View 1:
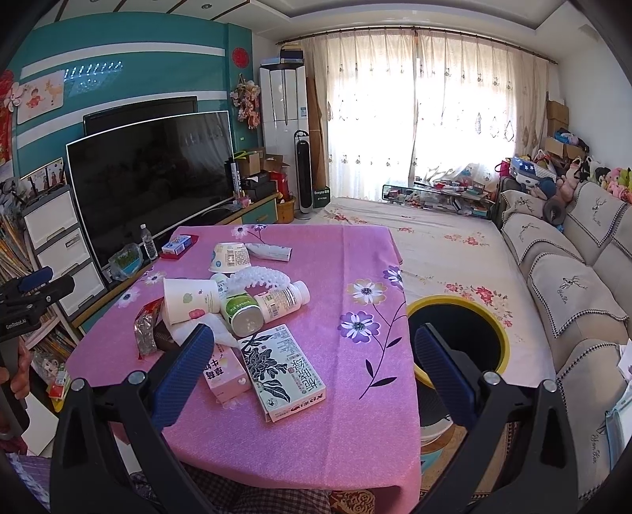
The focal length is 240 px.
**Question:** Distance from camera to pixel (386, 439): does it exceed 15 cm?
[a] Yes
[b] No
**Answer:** a

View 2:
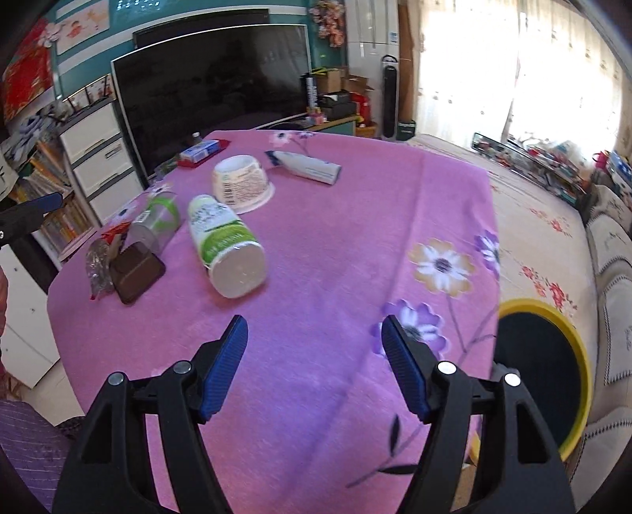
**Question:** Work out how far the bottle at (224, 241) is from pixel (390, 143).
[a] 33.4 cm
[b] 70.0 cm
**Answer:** a

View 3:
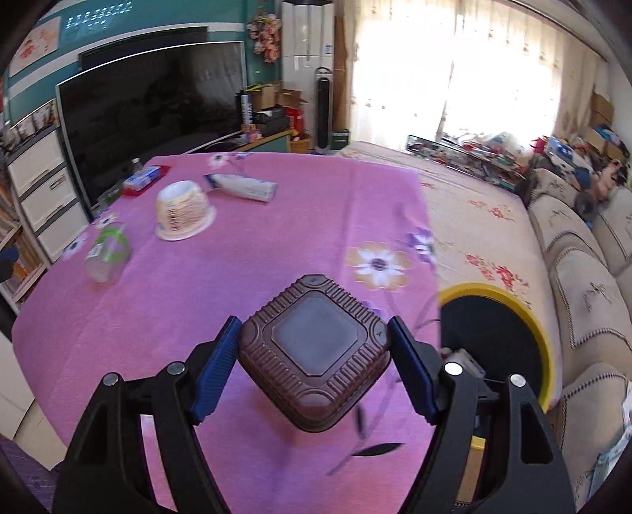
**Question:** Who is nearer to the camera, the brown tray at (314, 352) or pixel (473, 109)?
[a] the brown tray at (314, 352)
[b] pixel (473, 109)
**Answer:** a

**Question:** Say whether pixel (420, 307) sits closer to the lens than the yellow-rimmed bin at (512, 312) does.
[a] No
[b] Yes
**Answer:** b

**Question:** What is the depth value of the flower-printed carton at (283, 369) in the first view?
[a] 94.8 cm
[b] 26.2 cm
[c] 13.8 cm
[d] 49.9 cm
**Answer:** b

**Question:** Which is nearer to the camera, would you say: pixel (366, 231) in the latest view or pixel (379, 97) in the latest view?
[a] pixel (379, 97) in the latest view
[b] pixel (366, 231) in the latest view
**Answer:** b

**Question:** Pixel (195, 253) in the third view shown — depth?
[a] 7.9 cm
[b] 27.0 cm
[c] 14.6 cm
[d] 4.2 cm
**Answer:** b

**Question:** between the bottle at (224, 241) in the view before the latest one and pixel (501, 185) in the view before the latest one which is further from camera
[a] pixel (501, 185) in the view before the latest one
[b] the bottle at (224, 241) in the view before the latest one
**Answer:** a

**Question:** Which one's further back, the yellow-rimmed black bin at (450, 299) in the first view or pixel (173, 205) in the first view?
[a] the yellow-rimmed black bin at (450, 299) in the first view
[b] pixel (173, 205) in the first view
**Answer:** b

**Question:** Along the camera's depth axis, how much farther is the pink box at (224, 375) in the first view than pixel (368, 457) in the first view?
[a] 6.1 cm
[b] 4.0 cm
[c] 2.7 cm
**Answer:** a

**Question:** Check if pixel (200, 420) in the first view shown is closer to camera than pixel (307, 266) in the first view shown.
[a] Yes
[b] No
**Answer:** a

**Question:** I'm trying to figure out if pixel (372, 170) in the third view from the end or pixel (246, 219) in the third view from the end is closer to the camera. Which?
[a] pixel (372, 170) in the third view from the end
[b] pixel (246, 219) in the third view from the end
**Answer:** b

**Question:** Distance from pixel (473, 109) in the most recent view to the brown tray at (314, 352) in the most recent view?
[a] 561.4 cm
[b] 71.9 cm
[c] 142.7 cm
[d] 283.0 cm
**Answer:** d

